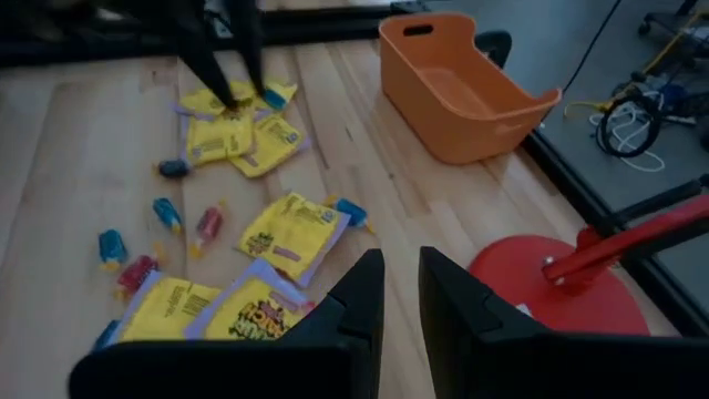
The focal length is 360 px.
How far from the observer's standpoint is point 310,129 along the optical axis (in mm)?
423

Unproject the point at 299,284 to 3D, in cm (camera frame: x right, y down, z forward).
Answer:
(-4.7, 6.7, 29.3)

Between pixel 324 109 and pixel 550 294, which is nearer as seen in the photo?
pixel 550 294

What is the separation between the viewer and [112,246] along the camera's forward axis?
11.57 inches

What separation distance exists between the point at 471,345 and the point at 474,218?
0.32m

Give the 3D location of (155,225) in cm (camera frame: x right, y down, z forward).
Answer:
(-18.2, 2.1, 32.3)

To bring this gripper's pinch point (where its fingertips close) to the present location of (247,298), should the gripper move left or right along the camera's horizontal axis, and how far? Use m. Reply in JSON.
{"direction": "left", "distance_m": 0.094}

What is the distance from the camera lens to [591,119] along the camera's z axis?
6.322ft

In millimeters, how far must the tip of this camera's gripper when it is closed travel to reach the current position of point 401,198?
264

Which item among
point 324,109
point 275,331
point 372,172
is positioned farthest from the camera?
point 324,109

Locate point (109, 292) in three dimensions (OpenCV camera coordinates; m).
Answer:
(-0.196, 0.071, 0.281)

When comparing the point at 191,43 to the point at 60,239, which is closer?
the point at 191,43

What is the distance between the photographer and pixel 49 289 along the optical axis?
0.28 meters

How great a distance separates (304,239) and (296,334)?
256 mm

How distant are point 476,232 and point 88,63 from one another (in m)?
0.52

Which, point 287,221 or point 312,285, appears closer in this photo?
point 312,285

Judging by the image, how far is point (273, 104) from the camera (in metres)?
0.43

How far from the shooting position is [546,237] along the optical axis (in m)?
0.33

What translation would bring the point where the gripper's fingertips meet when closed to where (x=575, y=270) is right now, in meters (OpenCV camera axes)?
(0.141, 0.030, 0.140)

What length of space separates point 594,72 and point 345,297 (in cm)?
278.0

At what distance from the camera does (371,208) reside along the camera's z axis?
35.8 centimetres

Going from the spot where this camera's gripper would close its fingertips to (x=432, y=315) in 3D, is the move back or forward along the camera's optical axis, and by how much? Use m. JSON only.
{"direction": "back", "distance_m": 0.025}

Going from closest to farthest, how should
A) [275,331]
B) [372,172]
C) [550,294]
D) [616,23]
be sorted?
[275,331], [550,294], [372,172], [616,23]

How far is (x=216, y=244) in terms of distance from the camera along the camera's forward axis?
31.7cm

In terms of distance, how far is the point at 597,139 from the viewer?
181.6cm

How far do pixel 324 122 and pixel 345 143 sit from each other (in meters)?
0.04

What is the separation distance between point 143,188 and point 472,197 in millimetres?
330
